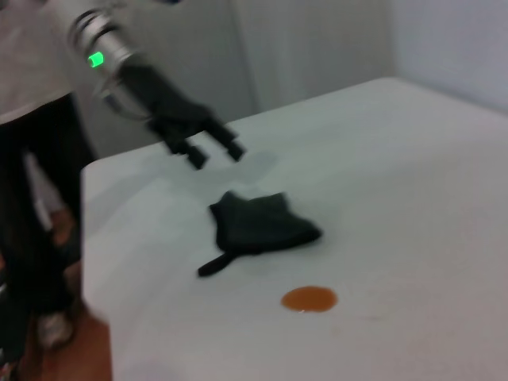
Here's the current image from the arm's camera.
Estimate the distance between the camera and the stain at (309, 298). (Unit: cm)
43.1 cm
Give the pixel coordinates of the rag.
(263, 222)
